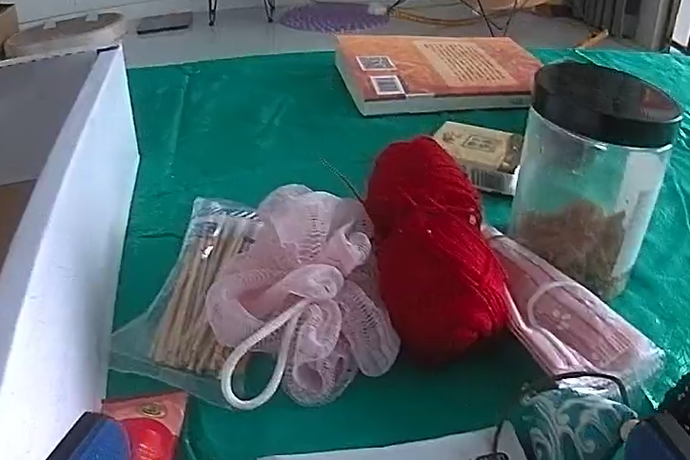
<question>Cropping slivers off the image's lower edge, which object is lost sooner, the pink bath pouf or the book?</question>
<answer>the pink bath pouf</answer>
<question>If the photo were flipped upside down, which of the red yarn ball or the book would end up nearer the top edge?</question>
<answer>the red yarn ball</answer>
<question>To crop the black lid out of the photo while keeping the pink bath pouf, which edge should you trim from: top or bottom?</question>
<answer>top</answer>
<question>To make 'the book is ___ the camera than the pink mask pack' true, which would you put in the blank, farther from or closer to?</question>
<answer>farther from</answer>
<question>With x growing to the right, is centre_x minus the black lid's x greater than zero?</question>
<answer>no</answer>
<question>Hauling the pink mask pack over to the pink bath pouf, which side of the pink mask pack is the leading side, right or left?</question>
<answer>left</answer>
